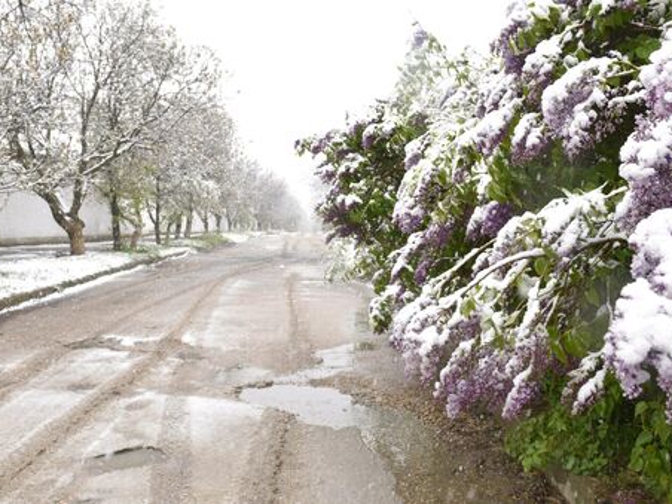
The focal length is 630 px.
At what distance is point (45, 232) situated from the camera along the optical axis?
33.5 m

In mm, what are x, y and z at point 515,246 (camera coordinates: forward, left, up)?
(3510, -1015, 34)

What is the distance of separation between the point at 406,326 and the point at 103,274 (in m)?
17.0

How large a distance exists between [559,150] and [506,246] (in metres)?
0.92

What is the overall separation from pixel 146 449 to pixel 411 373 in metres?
2.46

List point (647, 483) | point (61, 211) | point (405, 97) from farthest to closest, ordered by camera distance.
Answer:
point (61, 211), point (405, 97), point (647, 483)

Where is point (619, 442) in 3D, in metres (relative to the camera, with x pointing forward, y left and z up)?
(4.07, -1.88, -1.26)

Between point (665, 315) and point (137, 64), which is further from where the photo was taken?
point (137, 64)

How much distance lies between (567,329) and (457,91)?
3556 millimetres

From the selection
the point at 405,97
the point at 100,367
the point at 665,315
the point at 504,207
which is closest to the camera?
the point at 665,315

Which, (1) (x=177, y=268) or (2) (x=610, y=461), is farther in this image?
(1) (x=177, y=268)

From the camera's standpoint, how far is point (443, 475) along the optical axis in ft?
15.6

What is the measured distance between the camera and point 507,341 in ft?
11.5

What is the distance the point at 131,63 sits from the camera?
24640mm

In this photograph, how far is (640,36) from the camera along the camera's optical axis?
3.80m

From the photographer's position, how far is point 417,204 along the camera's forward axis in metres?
5.25

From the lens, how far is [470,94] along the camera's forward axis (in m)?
5.70

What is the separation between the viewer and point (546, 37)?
13.0 feet

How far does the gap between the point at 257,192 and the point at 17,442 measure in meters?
71.8

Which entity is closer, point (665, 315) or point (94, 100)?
point (665, 315)

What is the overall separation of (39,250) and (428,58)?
23840 millimetres

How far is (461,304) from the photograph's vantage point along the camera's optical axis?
11.7 feet

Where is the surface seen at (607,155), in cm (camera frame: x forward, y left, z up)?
(390, -172, 61)
